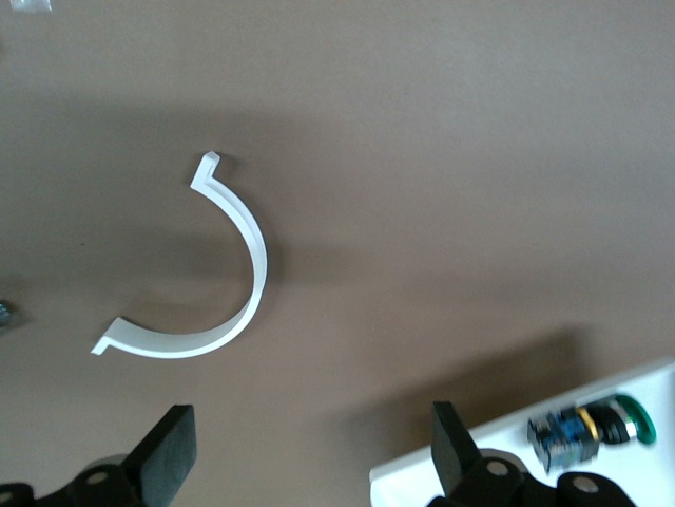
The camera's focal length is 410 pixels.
Distance between the point at [5, 349] and the point at [584, 221] please
(Unit: cm)
~50.7 cm.
From this vantage point, how far off is the point at [161, 199]? (Unit: cm)
~31.2 cm.
What depth does the camera see the point at [167, 190] at? (Unit: cm)
~31.0 cm.
Along the viewing direction, how far away is the point at [587, 19]? (Unit: cm)
~28.1 cm.
Estimate the distance from the camera to the point at [243, 474]. (Unit: cm)
~42.4 cm.
How far away does the point at [584, 221] sit from the point where this was shot? (Unit: cm)
~33.8 cm.
Estimate the camera's range to the point at [535, 338]. (Unit: cm)
~38.0 cm.
Give me the range from the camera to the point at [5, 349]. (Unit: cm)
~35.3 cm.
